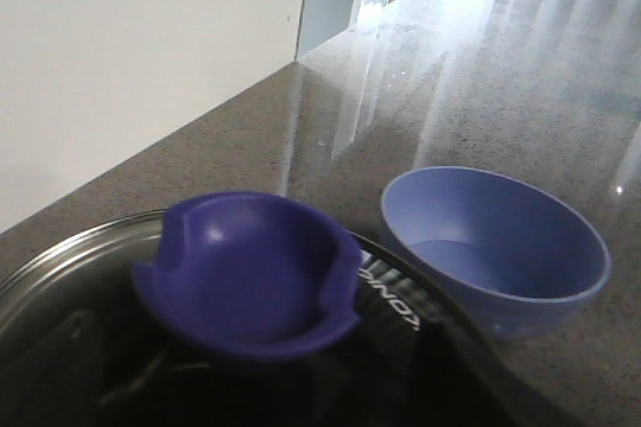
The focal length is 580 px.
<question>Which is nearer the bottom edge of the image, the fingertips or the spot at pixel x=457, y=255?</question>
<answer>The fingertips are closer to the bottom edge than the spot at pixel x=457, y=255.</answer>
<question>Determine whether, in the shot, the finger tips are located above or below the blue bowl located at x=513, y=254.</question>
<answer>In the shot, the finger tips are below the blue bowl located at x=513, y=254.</answer>
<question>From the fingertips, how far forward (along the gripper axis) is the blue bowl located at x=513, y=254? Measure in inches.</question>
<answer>Around 12.2 in forward.</answer>
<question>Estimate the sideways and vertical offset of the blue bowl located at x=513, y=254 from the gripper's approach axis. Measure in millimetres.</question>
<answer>Go 200 mm to the right and 135 mm down.</answer>
